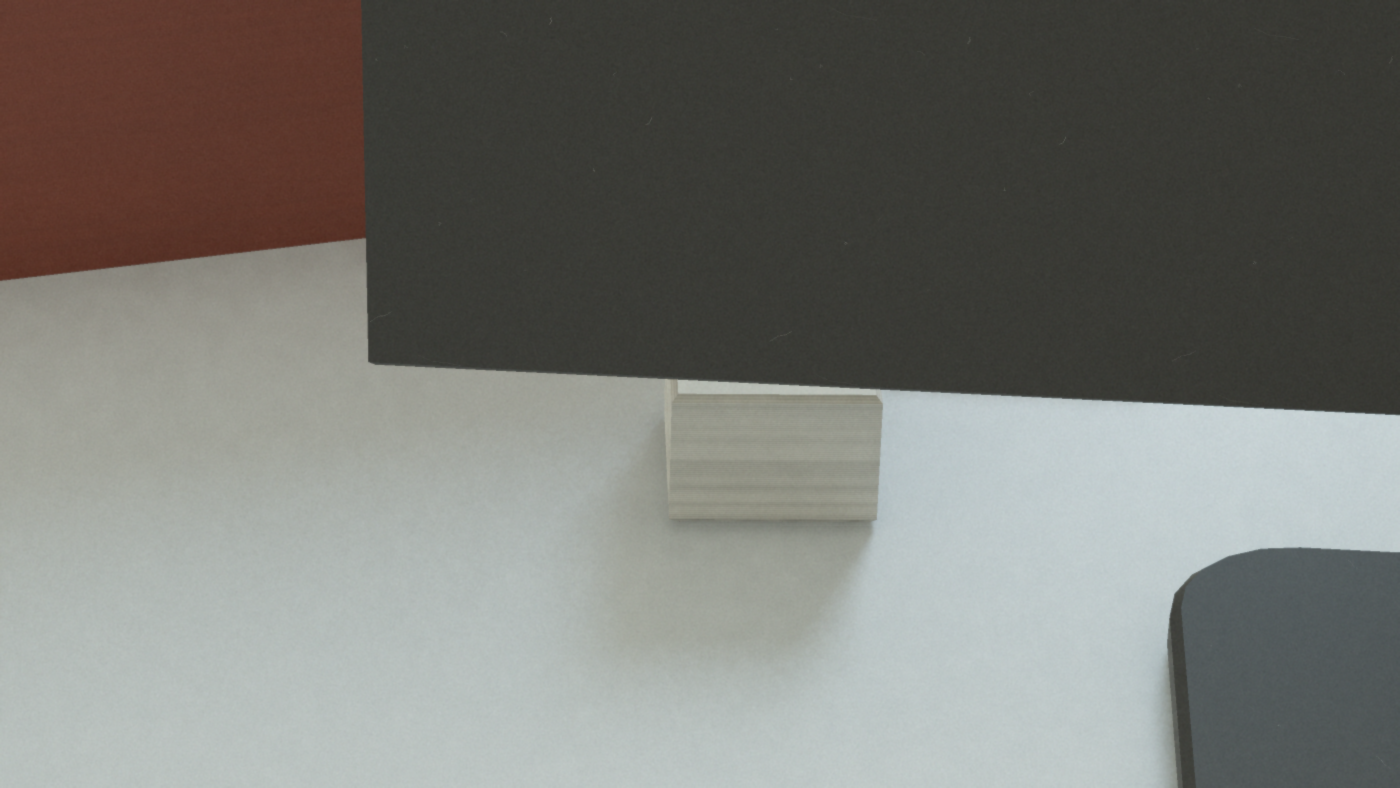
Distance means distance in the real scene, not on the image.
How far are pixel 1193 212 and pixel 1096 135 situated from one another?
0.068 ft

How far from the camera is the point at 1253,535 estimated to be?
793 mm

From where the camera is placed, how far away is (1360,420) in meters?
0.83

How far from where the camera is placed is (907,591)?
30.41 inches

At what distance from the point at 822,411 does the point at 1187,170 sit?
0.16 meters

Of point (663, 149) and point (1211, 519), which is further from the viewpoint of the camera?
point (1211, 519)

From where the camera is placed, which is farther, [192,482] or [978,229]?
[192,482]

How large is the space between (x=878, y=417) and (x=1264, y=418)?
3.83 inches

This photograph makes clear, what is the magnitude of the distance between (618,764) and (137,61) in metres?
0.22

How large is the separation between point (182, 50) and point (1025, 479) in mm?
202

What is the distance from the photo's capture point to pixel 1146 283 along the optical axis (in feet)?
2.12

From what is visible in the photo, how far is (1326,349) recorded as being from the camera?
65.1 centimetres

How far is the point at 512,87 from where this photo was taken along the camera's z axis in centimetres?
63.6

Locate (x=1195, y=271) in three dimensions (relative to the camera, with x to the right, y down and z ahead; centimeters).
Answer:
(7.9, -2.0, 64.5)

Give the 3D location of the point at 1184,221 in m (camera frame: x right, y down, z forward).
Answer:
(0.077, -0.027, 0.641)

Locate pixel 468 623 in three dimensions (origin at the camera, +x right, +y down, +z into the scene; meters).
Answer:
(-0.043, 0.043, 0.759)

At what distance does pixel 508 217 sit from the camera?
2.124ft

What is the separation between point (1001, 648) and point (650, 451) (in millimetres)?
96

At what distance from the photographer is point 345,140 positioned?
0.88 m

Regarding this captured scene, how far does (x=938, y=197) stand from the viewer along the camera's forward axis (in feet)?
2.10
